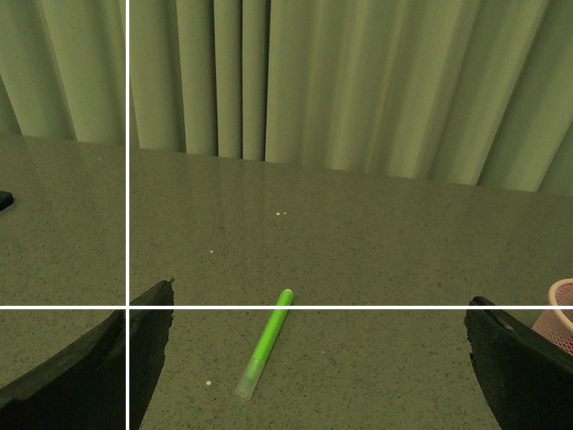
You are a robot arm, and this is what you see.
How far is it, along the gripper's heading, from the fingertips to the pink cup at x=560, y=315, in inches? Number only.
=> 5.5
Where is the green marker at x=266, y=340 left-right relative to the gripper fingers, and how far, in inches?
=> left by 1.1
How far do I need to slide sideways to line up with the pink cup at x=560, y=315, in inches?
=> right by 8.7
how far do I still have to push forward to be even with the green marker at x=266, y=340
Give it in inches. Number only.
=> 6.6
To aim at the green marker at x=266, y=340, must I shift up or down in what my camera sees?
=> down
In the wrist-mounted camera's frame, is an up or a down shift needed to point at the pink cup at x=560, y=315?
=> down
